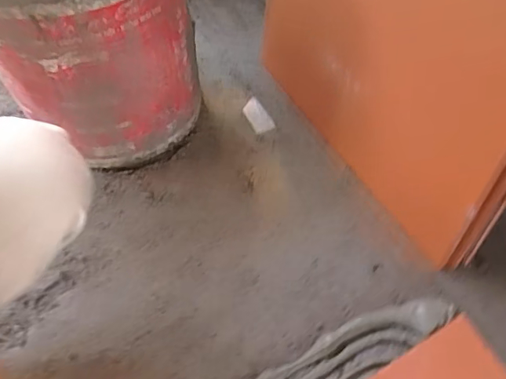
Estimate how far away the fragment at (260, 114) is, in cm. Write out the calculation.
Edge pixels: (249, 98), (270, 131)
Actual span ≈ 6.4 cm
Span in pixels = √((270 − 249)² + (131 − 98)²) = 39 px
Focal length ≈ 470 px
Depth = focal length × actual span / span in pixels = 470 × 6.4 / 39 = 77.1 cm
